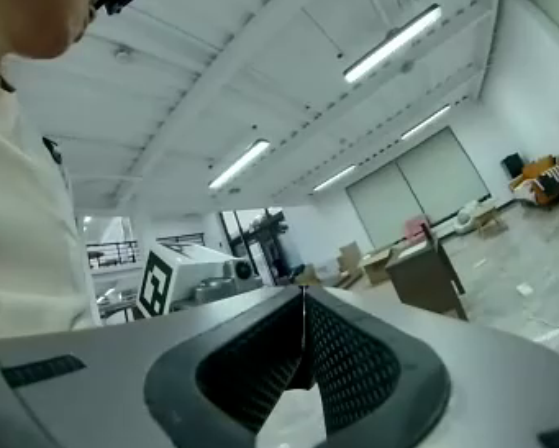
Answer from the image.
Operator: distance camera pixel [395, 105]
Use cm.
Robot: 384.7
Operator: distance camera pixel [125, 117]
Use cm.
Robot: 210.1
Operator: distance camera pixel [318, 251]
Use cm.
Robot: 594.1
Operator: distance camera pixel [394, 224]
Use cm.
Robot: 615.7
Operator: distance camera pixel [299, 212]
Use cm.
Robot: 601.9
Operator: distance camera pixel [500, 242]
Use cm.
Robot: 300.5
